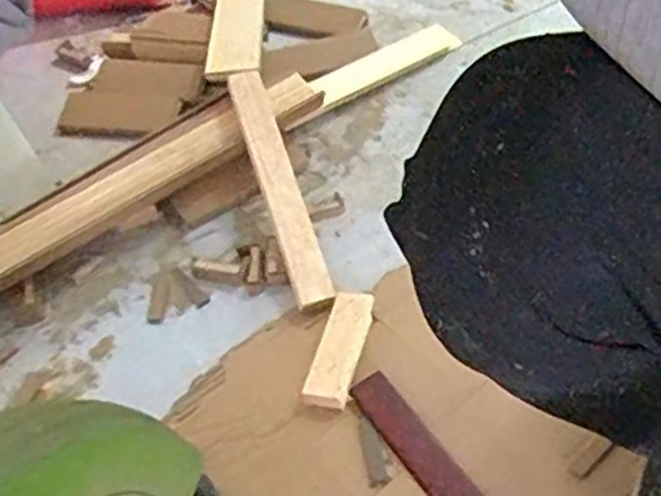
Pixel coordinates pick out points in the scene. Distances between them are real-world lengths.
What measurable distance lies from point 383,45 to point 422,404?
47.6 centimetres

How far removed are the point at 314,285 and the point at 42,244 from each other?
248 millimetres

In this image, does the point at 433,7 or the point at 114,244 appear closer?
the point at 114,244

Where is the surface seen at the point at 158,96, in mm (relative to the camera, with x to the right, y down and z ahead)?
(-191, -169, 896)

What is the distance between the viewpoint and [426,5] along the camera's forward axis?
3.351 feet

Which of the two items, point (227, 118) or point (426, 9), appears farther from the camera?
point (426, 9)

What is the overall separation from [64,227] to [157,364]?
0.527ft

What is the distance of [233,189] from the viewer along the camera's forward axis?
2.650 feet

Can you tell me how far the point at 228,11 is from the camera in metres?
0.954

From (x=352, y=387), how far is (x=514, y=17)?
22.83 inches

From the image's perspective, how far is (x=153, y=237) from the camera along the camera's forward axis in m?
0.788

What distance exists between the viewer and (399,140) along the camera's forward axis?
853mm

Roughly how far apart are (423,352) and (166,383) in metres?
0.215

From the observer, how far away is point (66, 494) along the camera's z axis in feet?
0.854

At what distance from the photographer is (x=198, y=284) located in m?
0.738

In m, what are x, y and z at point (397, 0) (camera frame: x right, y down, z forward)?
(0.088, -0.323, 1.032)

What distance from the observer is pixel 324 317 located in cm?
69.5

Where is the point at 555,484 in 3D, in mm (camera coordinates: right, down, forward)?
(165, 173, 568)

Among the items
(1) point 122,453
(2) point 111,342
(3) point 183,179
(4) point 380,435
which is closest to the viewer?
(1) point 122,453

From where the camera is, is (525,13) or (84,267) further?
(525,13)

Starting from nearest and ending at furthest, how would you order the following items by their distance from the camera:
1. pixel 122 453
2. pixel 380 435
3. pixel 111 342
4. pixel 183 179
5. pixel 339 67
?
pixel 122 453, pixel 380 435, pixel 111 342, pixel 183 179, pixel 339 67

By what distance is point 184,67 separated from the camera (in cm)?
91.1

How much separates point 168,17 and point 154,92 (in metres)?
0.164
